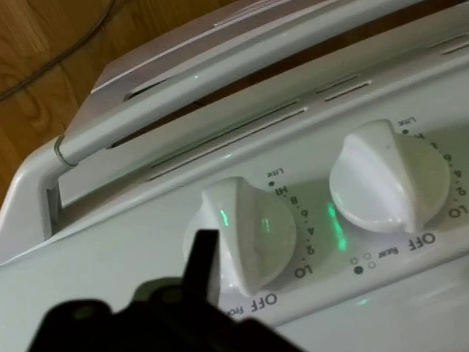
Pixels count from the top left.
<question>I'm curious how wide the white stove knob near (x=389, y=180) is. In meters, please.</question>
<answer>Approximately 0.049 meters.</answer>
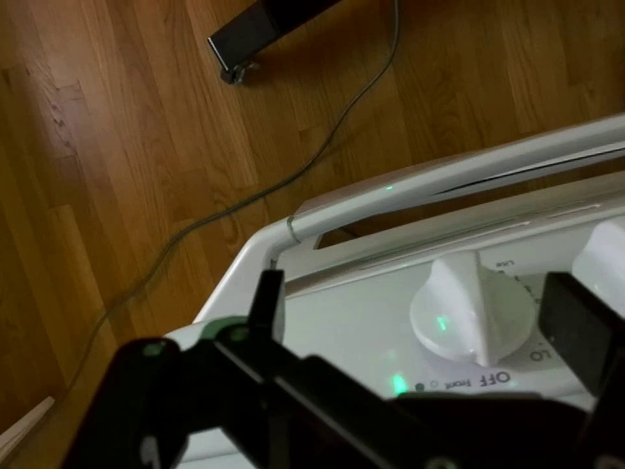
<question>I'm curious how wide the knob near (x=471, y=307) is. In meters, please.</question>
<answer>Approximately 0.047 meters.</answer>
